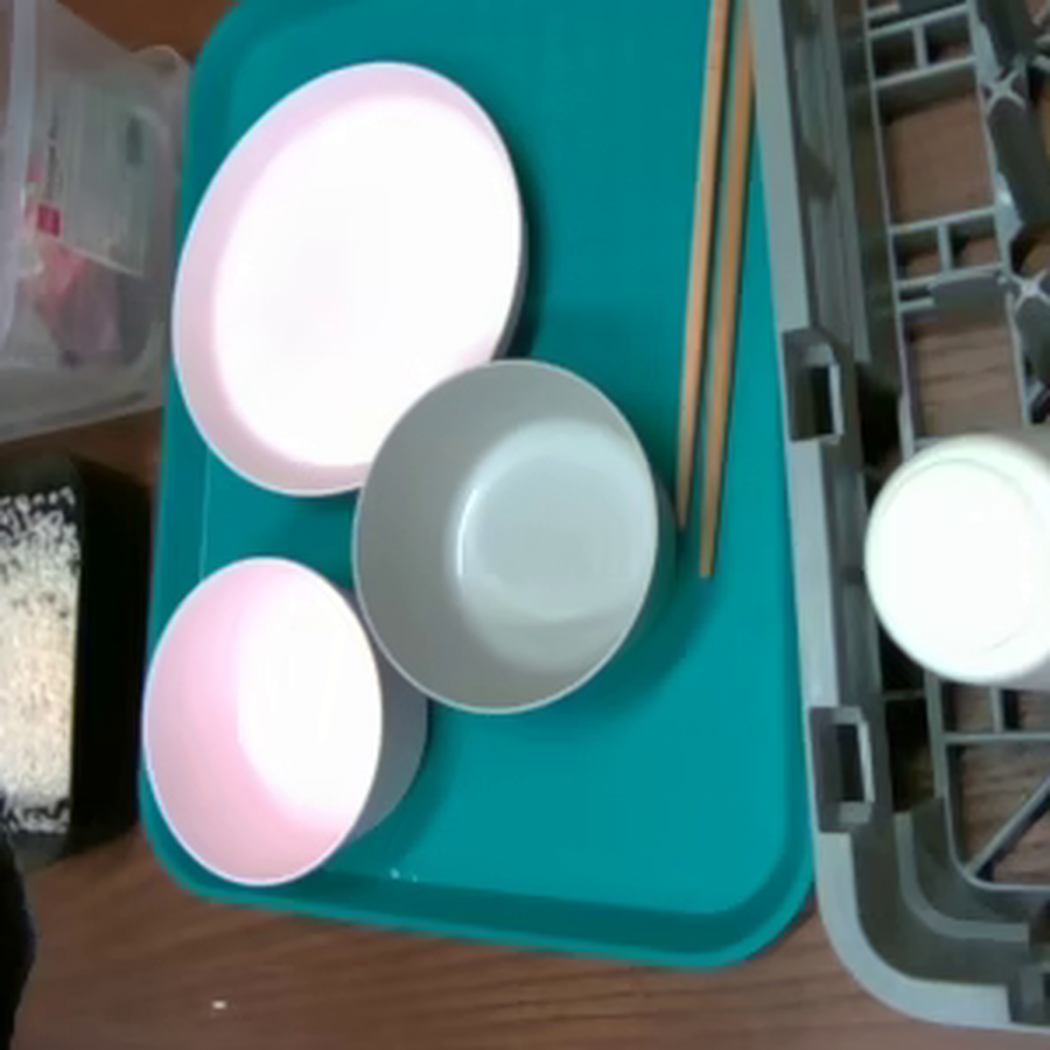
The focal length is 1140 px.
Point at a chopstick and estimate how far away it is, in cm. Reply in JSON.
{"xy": [694, 351], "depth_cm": 40.6}
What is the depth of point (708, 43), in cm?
42.3
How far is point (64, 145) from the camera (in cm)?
48.3
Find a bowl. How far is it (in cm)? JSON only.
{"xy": [516, 544], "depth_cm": 43.1}
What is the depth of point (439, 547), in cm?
44.0
